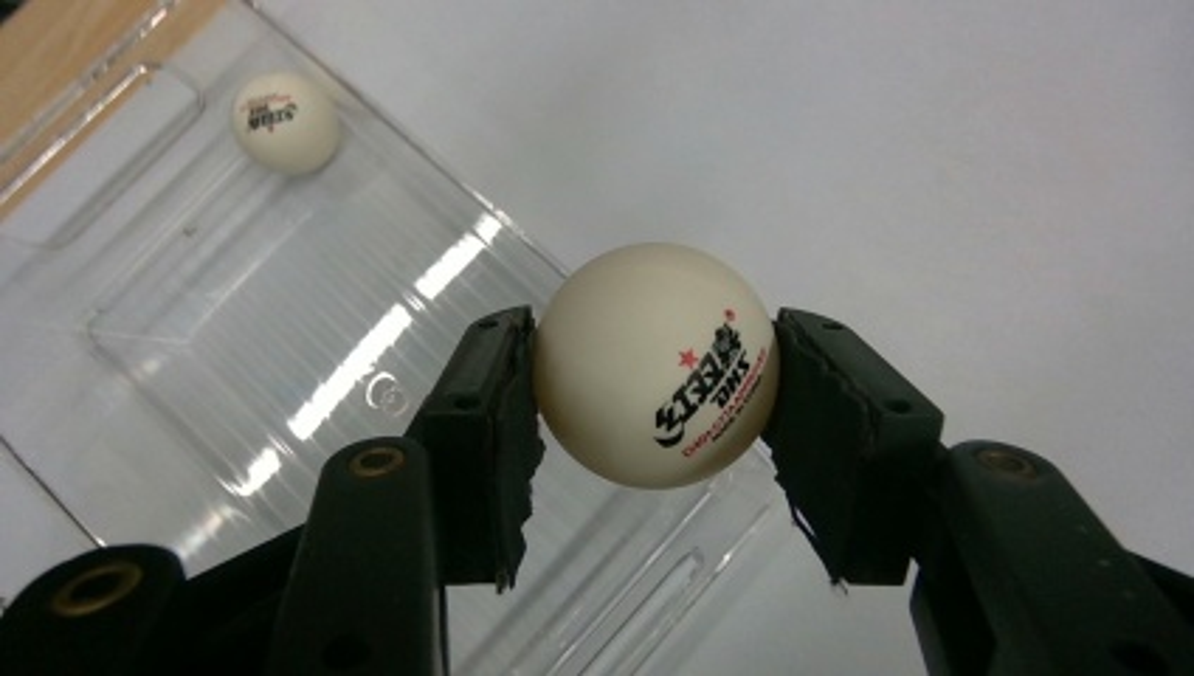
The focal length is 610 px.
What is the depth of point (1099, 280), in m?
0.260
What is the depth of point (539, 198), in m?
0.269
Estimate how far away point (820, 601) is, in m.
0.249
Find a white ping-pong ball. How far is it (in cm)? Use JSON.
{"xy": [283, 111], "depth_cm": 23.5}
